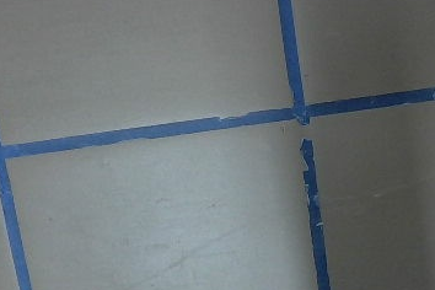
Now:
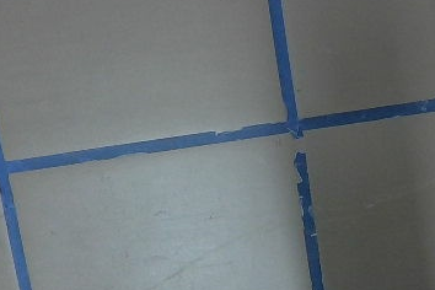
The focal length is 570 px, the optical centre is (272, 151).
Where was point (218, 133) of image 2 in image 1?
[222, 118]
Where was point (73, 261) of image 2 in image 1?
[71, 248]
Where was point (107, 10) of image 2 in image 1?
out of view
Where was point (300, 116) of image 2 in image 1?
[307, 102]
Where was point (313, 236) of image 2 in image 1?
[319, 225]
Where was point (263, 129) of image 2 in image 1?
[269, 115]
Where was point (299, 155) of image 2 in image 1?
[305, 142]
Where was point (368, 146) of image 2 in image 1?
[376, 134]
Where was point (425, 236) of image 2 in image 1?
[434, 226]
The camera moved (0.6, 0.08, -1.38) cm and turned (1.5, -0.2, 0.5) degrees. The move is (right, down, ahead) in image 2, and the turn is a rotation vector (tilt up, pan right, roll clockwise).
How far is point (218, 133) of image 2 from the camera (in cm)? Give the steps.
Match in image 1: (222, 118)
Lens distortion: small
Corrected for the turn = (222, 118) rotated by (-1.5, 0.2, -0.5) degrees = (224, 133)
Parallax in x = 224 - 218 = 6 px, too small to triangulate
Depth by eye ≈ 45.4 cm
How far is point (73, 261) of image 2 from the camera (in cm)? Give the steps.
Match in image 1: (71, 248)
Lens distortion: small
Corrected for the turn = (71, 248) rotated by (-1.5, 0.2, -0.5) degrees = (73, 265)
Parallax in y = 265 - 261 = 4 px, too small to triangulate
Depth by eye ≈ 46.9 cm
